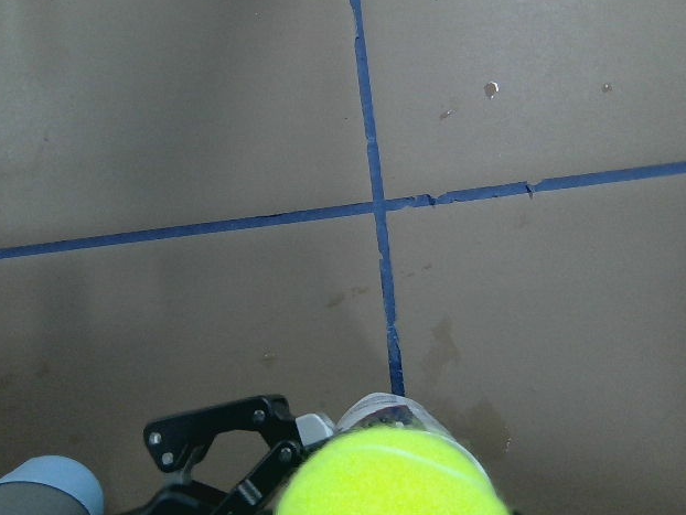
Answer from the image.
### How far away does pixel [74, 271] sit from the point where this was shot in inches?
19.1 inches

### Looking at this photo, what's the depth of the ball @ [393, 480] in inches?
6.3 inches

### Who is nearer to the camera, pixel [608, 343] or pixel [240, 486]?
Pixel [240, 486]

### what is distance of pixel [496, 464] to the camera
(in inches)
15.9 inches

